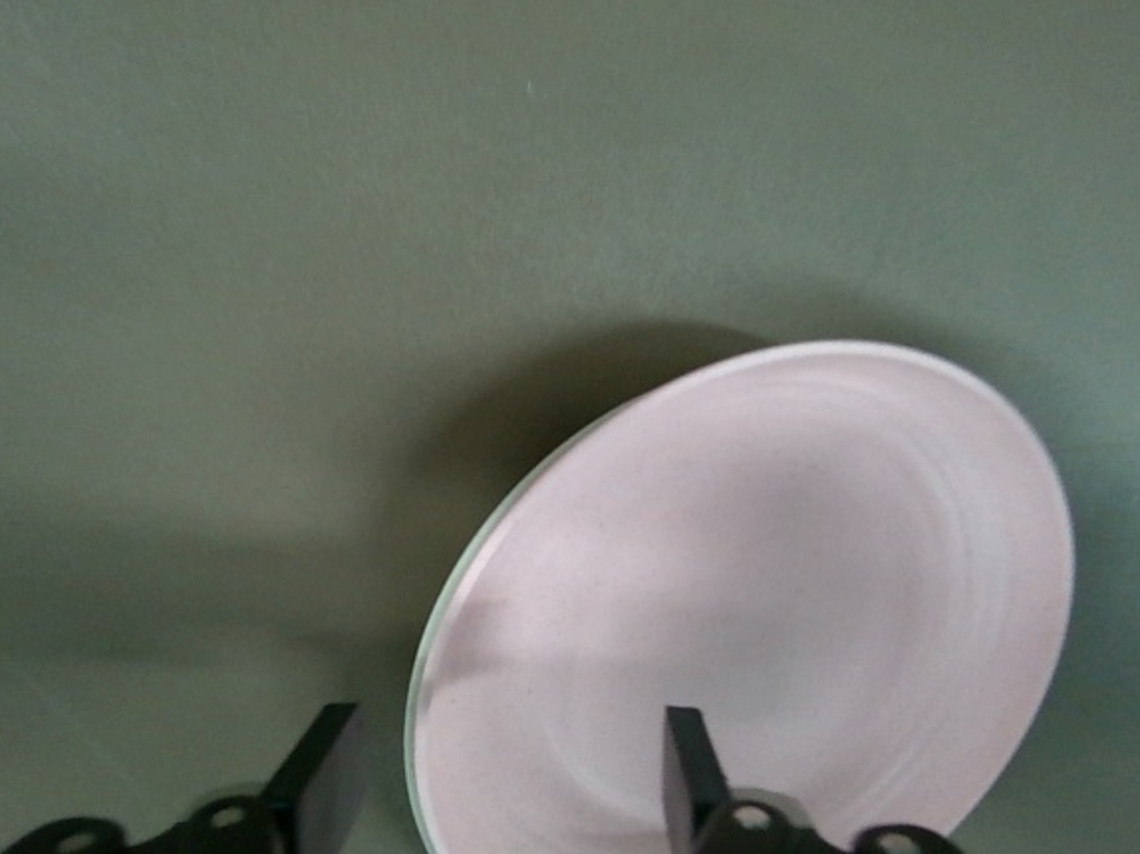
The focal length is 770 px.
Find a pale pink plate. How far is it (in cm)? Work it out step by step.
Pixel: (773, 610)
Endpoints: (405, 748), (1068, 515)
Size in the image = sqrt((1068 - 405)^2 + (748 - 515)^2) = 703 px
Physical size ≈ 18.9 cm
Distance = focal length * physical size / size in the image = 770 * 18.9 / 703 = 20.7 cm
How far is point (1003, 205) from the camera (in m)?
0.222
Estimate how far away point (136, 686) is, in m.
0.190
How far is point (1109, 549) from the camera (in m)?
0.272
